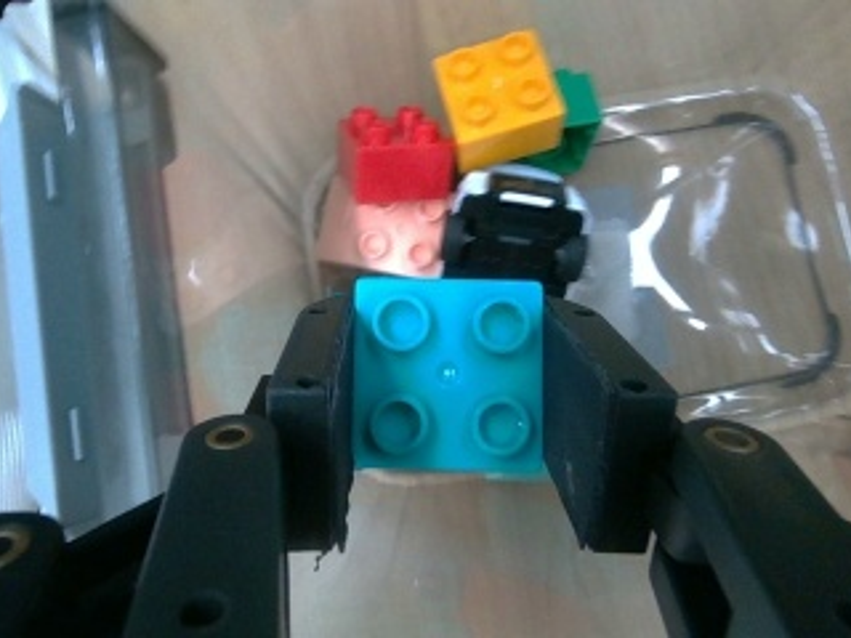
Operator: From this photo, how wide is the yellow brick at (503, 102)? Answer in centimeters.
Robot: To grasp the yellow brick at (503, 102), the gripper must open about 3.1 cm.
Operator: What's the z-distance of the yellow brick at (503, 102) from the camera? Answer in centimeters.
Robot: Relative to the camera, the yellow brick at (503, 102) sits at a depth of 16.9 cm.
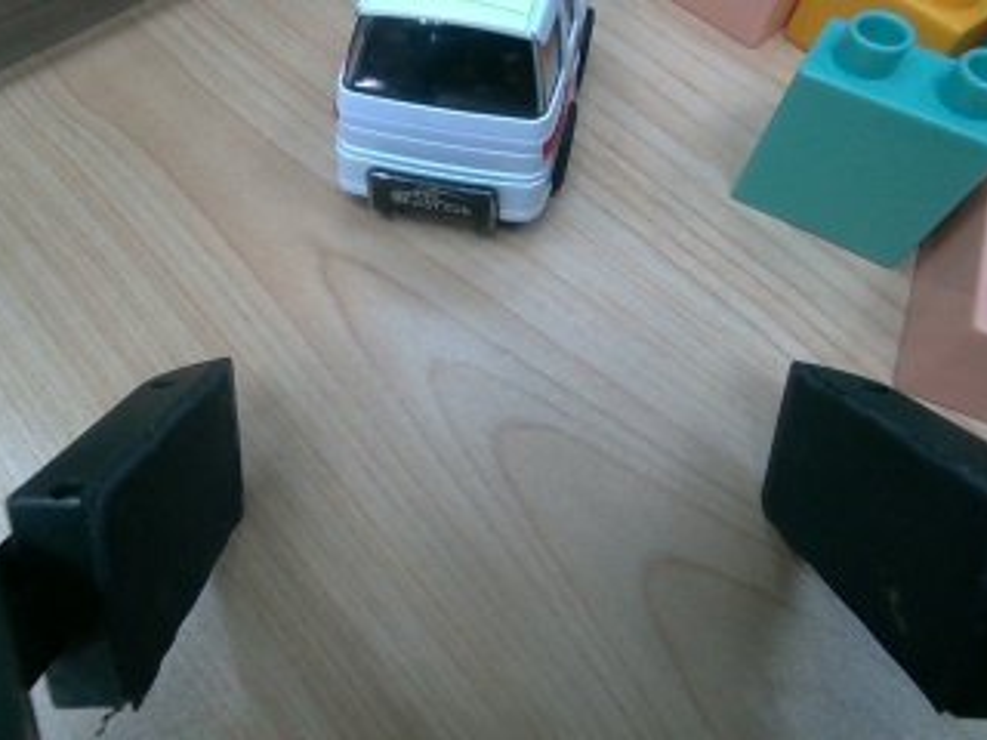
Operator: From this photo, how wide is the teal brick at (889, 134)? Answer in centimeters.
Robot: To grasp the teal brick at (889, 134), the gripper must open about 3.1 cm.
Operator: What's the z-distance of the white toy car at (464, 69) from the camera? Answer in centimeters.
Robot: Relative to the camera, the white toy car at (464, 69) sits at a depth of 10.2 cm.
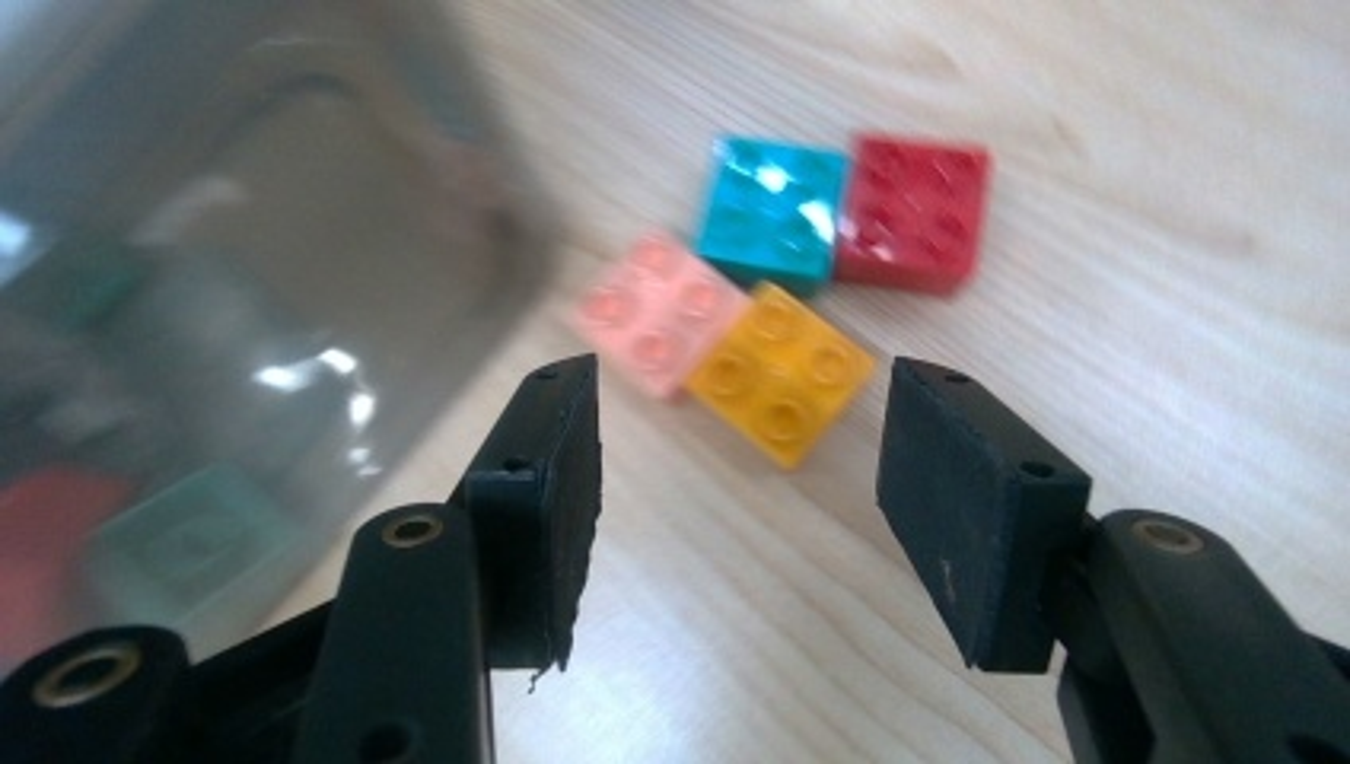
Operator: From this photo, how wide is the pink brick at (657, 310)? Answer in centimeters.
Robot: To grasp the pink brick at (657, 310), the gripper must open about 3.1 cm.
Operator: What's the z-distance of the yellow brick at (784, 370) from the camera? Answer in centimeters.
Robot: Relative to the camera, the yellow brick at (784, 370) sits at a depth of 15.7 cm.
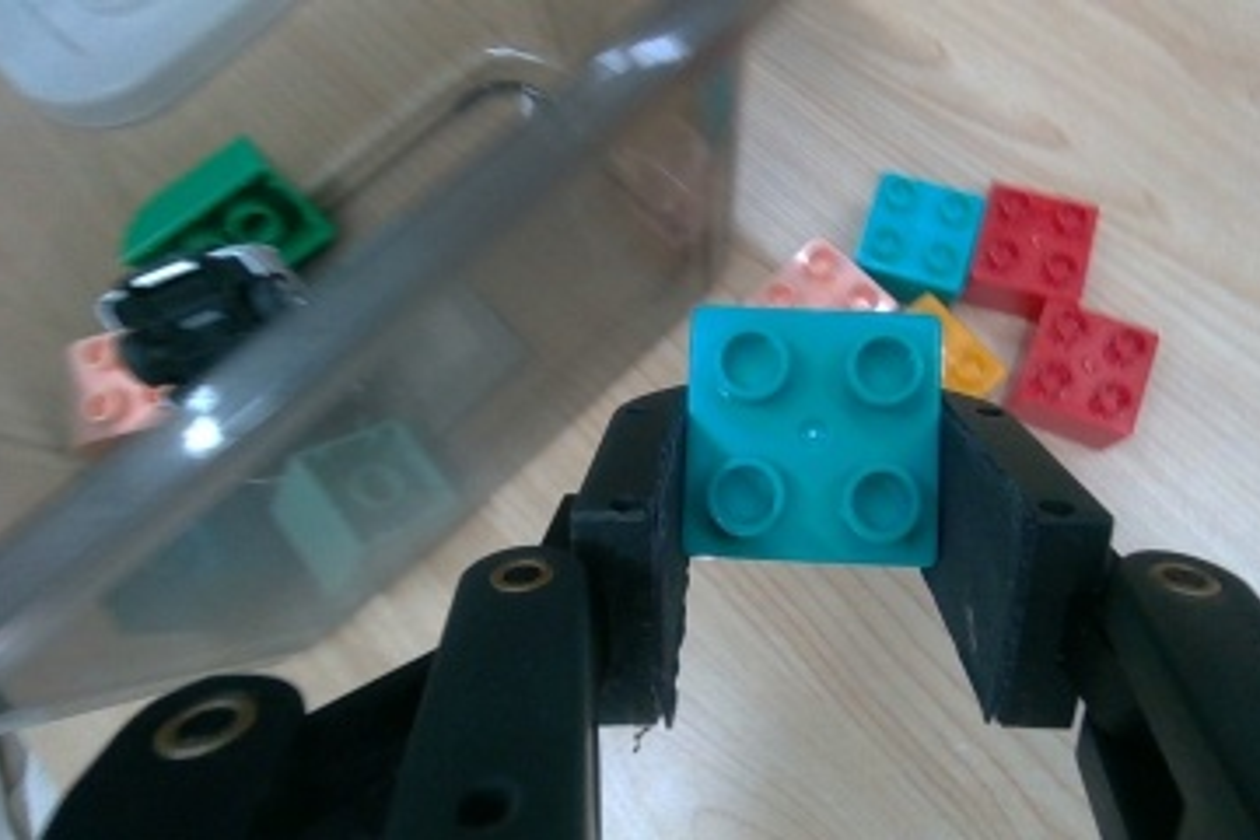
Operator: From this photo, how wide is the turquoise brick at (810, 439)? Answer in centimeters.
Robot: To grasp the turquoise brick at (810, 439), the gripper must open about 3.2 cm.
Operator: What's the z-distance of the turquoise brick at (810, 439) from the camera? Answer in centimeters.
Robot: Relative to the camera, the turquoise brick at (810, 439) sits at a depth of 9.9 cm.
